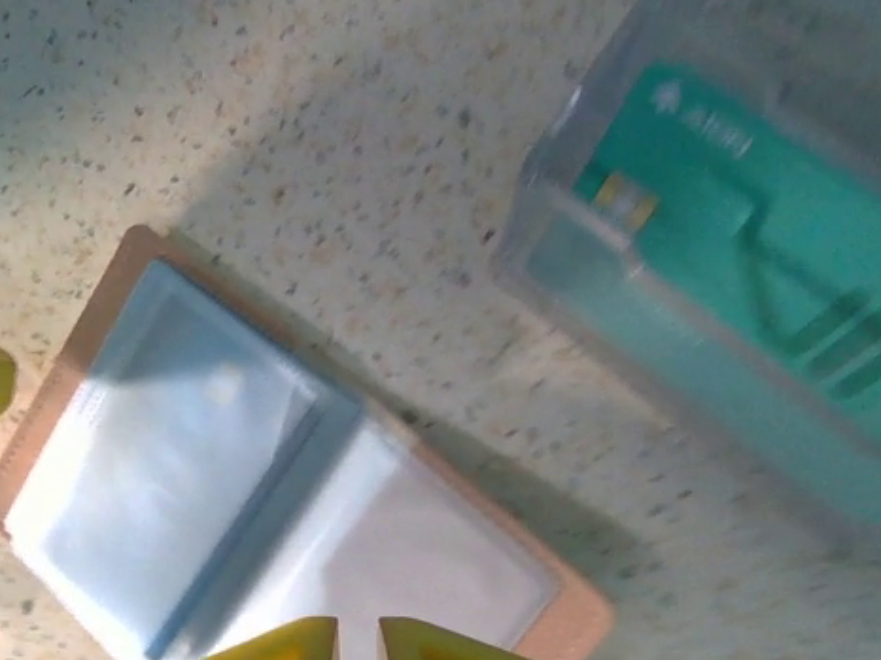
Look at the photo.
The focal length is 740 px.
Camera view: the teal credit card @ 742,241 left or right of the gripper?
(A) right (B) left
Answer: A
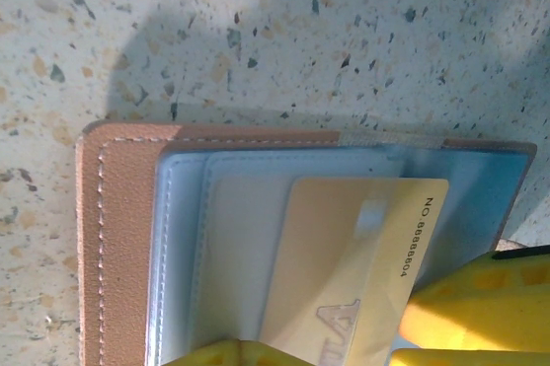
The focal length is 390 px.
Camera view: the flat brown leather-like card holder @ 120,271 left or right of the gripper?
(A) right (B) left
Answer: B
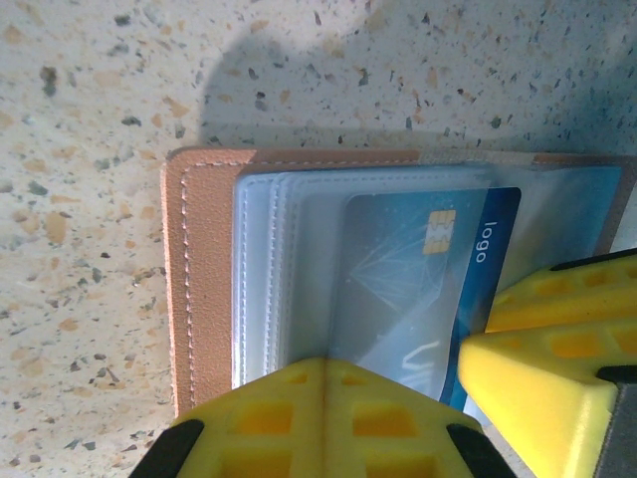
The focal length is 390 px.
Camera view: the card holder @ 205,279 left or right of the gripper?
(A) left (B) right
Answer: A
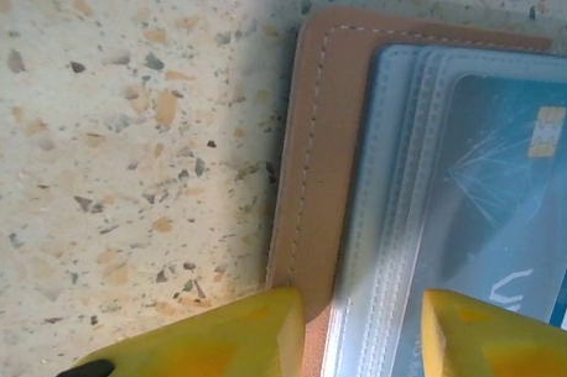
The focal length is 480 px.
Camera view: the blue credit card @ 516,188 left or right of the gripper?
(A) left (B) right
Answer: B
